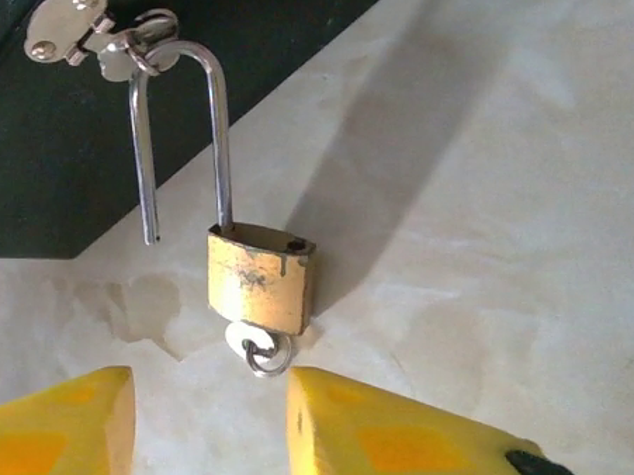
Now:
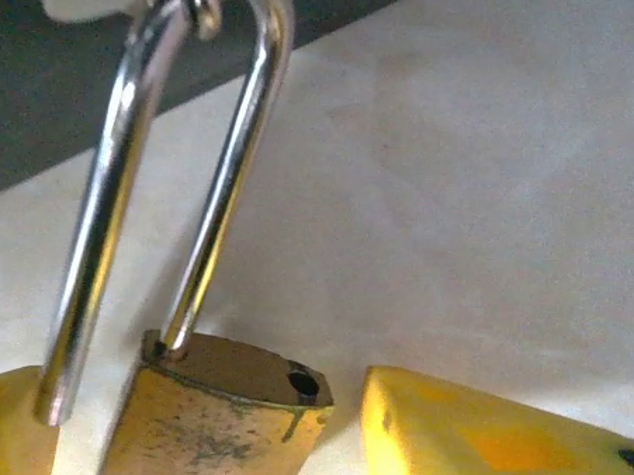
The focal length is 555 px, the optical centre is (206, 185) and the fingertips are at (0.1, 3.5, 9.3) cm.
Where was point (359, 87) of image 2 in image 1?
[332, 86]
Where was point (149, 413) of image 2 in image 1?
[215, 259]
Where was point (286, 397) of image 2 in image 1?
[278, 248]
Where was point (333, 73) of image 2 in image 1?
[318, 80]
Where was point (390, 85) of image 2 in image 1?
[350, 80]
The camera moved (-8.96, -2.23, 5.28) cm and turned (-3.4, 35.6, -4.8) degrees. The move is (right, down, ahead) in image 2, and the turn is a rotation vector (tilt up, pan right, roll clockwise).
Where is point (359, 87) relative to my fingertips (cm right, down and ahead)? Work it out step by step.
Same point in image 1: (332, 86)
Lens distortion: small
With the camera's turn undone = (332, 86) rotated by (3.4, -35.6, 4.8) degrees = (-17, 40)
Disparity in x = -17 - 359 = -376 px
Pixels from centre = -17 - 206 = -223 px
Depth = (focal length * move right - pixels from centre * move ahead) / disparity = (555 * (-8.96) - (-223) * 5.28) / (-376) = (-4972.8 - (-1177.44)) / (-376) = -3795.36 / (-376) = 10.1 cm
Right of the camera = (x - centre x) * depth / focal length = (359 - 206) * 10.1 / 555 = 2.8 cm
Down from the camera = (y - centre y) * depth / focal length = (87 - 185) * 10.1 / 555 = -1.8 cm
From the fingertips = (right, down, depth) - fingertips = (2.8, -1.8, 10.1) - (0.1, 3.5, 9.3) = (2.7, -5.3, 0.8) cm
Would the fingertips close on that exact spot? no
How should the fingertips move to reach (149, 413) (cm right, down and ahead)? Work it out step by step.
Same point in image 1: (215, 259)
Lens distortion: small
With the camera's turn undone = (215, 259) rotated by (3.4, -35.6, 4.8) degrees = (-183, 221)
Disparity in x = -183 - 149 = -332 px
Pixels from centre = -183 - 206 = -389 px
Depth = (focal length * move right - pixels from centre * move ahead) / disparity = (555 * (-8.96) - (-389) * 5.28) / (-332) = (-4972.8 - (-2053.92)) / (-332) = -2918.88 / (-332) = 8.8 cm
Right of the camera = (x - centre x) * depth / focal length = (149 - 206) * 8.8 / 555 = -0.9 cm
Down from the camera = (y - centre y) * depth / focal length = (413 - 185) * 8.8 / 555 = 3.6 cm
From the fingertips = (right, down, depth) - fingertips = (-0.9, 3.6, 8.8) - (0.1, 3.5, 9.3) = (-1.0, 0.1, -0.5) cm
Would the fingertips close on that exact spot? yes
